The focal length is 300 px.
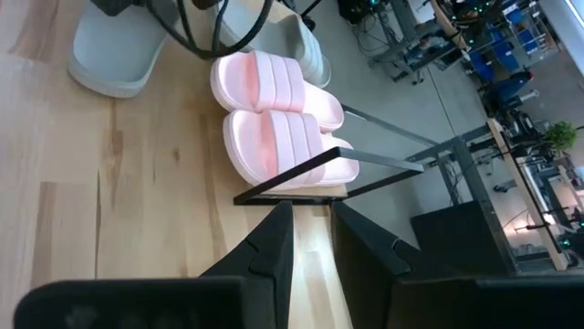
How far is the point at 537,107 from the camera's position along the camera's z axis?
4.560m

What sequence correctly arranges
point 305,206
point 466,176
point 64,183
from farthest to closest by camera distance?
point 466,176
point 305,206
point 64,183

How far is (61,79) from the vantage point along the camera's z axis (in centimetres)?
31.0

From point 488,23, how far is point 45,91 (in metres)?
4.084

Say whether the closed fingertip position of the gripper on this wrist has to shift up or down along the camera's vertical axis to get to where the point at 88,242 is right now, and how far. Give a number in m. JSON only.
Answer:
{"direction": "down", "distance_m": 0.056}

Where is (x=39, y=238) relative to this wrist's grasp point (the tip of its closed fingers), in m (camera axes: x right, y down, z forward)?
(-0.224, 0.047, 0.142)

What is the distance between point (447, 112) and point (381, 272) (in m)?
5.254

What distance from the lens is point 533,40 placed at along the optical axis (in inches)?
175.04

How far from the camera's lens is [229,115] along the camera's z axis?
1.157 feet

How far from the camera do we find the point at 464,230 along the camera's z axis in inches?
88.00

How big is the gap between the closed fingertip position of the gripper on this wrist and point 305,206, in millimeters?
383

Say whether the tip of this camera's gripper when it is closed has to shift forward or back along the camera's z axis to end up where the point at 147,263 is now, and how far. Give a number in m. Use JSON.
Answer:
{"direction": "forward", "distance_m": 0.191}

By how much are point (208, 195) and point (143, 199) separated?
3.10 inches

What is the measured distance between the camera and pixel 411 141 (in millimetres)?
3264

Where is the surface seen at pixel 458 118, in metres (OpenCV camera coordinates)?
(2.823, -0.743, 4.986)

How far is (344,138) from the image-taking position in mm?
2334

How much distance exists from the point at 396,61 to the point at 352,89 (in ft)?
3.455

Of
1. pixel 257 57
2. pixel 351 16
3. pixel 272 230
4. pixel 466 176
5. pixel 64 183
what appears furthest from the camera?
pixel 351 16

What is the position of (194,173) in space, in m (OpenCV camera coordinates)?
(-0.121, 0.013, 0.375)

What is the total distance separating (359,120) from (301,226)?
2.292 meters

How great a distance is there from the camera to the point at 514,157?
2352 millimetres

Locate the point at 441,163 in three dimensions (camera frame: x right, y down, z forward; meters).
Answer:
(1.453, 0.006, 2.868)

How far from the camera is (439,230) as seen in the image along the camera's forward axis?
7.754ft

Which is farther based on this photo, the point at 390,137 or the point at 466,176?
the point at 390,137

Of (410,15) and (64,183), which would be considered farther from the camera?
(410,15)

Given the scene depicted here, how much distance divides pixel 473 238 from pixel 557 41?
399.1 cm

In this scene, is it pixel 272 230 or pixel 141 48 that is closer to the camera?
pixel 272 230
